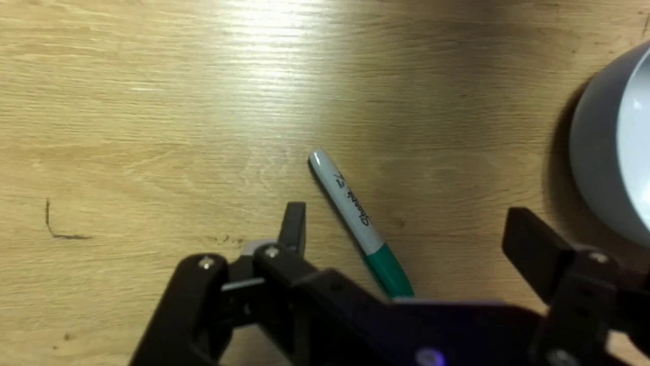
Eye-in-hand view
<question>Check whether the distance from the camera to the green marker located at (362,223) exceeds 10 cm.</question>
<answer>Yes</answer>
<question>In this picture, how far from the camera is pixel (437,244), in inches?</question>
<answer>12.2 in</answer>
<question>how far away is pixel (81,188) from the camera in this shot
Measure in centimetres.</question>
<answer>27.5 cm</answer>
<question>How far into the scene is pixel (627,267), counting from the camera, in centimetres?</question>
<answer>32.8 cm</answer>
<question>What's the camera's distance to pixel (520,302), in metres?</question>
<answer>0.318 m</answer>
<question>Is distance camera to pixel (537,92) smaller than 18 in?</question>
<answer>Yes</answer>
